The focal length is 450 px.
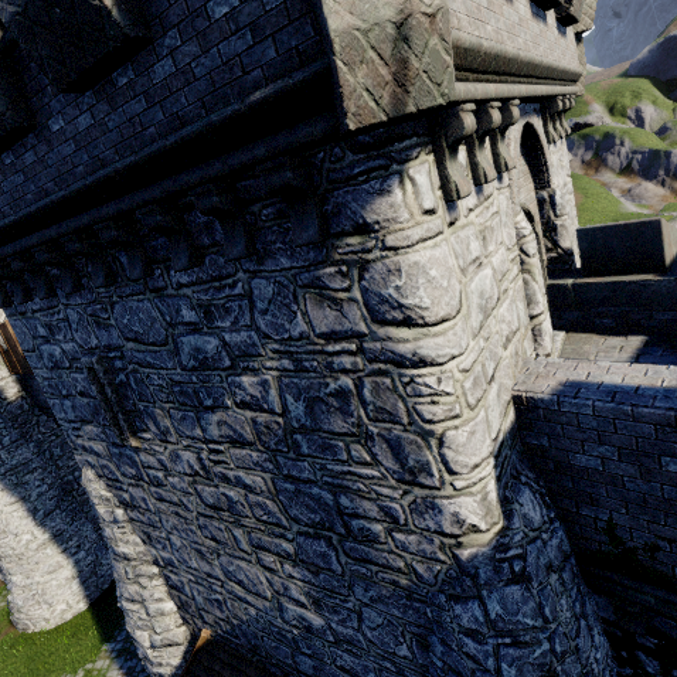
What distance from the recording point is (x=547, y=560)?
539 centimetres

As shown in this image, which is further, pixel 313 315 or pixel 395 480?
pixel 395 480

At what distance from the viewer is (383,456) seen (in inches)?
209

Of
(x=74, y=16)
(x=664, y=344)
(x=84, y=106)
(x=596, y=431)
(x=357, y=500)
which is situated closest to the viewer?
(x=74, y=16)

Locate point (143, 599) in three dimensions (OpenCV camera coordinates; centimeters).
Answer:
(-452, 599, 1104)

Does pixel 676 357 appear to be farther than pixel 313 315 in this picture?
Yes

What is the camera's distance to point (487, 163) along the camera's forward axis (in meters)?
5.15

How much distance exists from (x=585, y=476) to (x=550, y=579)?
125cm

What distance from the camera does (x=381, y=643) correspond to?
22.9 feet

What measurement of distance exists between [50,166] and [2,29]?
1580mm

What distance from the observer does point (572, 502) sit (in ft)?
19.6

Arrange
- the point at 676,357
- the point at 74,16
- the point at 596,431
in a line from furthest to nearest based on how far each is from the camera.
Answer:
the point at 676,357
the point at 596,431
the point at 74,16

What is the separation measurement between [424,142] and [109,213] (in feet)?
12.6

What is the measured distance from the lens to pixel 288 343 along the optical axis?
5332 mm

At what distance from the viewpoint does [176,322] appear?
635cm

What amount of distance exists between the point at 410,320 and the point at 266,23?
277 centimetres

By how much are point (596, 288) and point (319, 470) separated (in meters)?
6.17

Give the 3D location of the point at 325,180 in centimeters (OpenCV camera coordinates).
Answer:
(-13, -149, 413)

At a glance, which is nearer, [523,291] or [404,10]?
[404,10]

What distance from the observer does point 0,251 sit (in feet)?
24.5

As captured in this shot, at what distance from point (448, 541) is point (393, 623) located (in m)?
2.12

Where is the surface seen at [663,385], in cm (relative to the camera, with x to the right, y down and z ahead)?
(357, 50, 507)

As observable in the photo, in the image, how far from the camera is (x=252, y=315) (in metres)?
5.45
